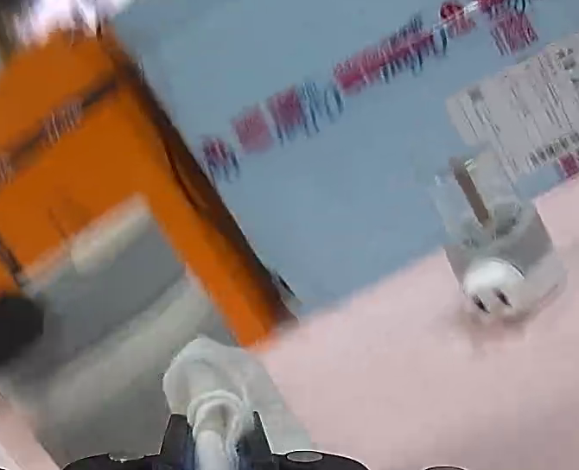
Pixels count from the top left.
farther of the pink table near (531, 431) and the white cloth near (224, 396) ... the pink table
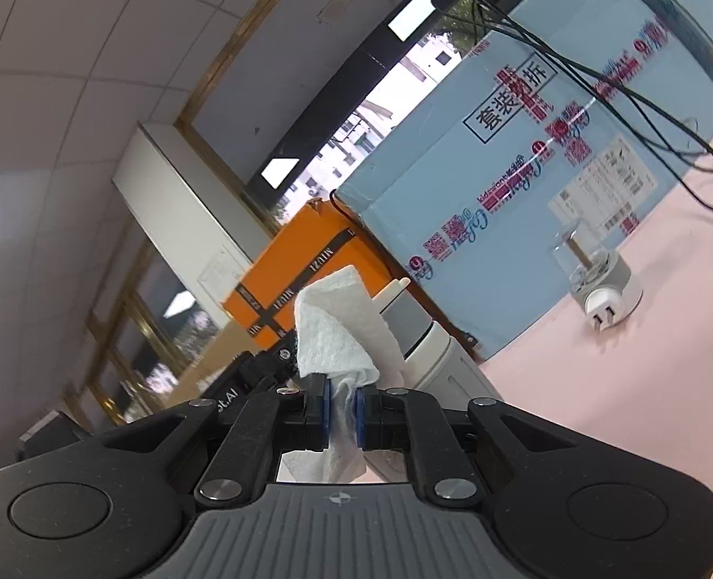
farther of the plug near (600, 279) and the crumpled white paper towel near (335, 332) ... the plug
